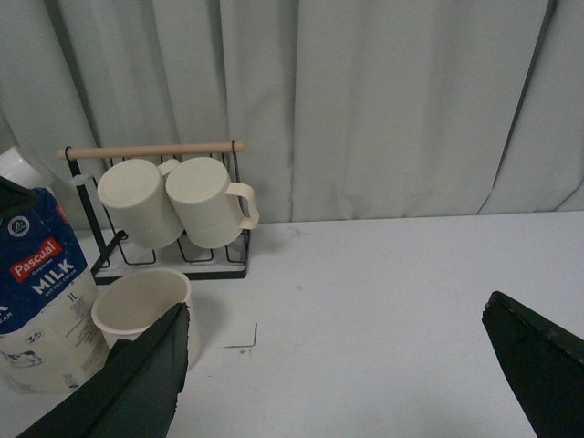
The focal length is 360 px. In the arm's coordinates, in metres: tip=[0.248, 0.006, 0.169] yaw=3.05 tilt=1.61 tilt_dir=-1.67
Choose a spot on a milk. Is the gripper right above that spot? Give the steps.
Milk: at (41, 302)
Going straight down, the gripper lands: below the picture
Gap right in the picture ~ -0.220 m
Gap up in the picture ~ 0.157 m
Picture right, in the arm's axes = (cos(yaw), sin(yaw)) = (cos(3.05), sin(3.05)) = (-0.996, 0.091)
Picture up, in the arm's axes = (-sin(yaw), cos(yaw)) = (-0.091, -0.996)
Move = gap right * picture right + gap up * picture up = -0.220 * (-0.996, 0.091) + 0.157 * (-0.091, -0.996) = (0.205, -0.176) m
Goal = tip + move = (0.248, 0.006) + (0.205, -0.176) = (0.453, -0.170) m
Length of the move = sqrt(0.205**2 + (-0.176)**2) = 0.270 m
Lined up (within 0.02 m)? 0.270 >= 0.02, so no
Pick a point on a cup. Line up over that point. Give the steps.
Cup: at (138, 306)
Going straight down, the gripper lands: below the picture
Gap right in the picture ~ -0.184 m
Gap up in the picture ~ 0.235 m
Picture right, in the arm's axes = (cos(yaw), sin(yaw)) = (cos(3.05), sin(3.05)) = (-0.996, 0.091)
Picture up, in the arm's axes = (-sin(yaw), cos(yaw)) = (-0.091, -0.996)
Move = gap right * picture right + gap up * picture up = -0.184 * (-0.996, 0.091) + 0.235 * (-0.091, -0.996) = (0.162, -0.251) m
Goal = tip + move = (0.248, 0.006) + (0.162, -0.251) = (0.410, -0.245) m
Length of the move = sqrt(0.162**2 + (-0.251)**2) = 0.299 m
Lined up before moving (within 0.02 m)? 0.299 >= 0.02, so no
